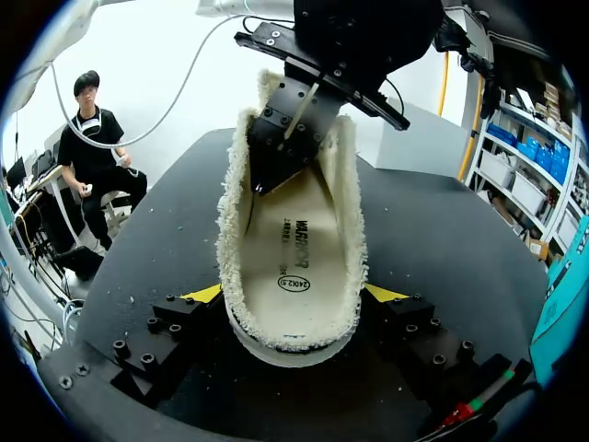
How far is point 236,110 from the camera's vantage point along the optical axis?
1232 millimetres

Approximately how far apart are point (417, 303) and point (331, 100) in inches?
4.96

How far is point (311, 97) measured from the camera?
108 mm

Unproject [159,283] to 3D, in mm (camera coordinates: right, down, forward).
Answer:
(-102, 48, 114)

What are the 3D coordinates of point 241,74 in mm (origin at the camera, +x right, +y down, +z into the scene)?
(-385, -1028, 1066)

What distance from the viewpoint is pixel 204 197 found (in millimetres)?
213

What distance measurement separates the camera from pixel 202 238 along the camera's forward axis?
15.8 cm

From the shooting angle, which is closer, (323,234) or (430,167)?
(323,234)

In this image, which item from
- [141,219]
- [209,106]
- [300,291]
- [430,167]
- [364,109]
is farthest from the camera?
[209,106]

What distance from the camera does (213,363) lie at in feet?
0.26

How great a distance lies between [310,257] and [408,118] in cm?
33.3

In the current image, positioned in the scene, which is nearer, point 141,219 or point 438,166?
point 141,219

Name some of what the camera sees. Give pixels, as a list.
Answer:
- pale insole (294,249)

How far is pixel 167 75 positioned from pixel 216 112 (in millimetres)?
549

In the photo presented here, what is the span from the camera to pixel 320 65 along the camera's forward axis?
3.67 inches

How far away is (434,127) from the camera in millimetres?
296

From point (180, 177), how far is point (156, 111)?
1447 mm

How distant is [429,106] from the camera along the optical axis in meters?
1.23
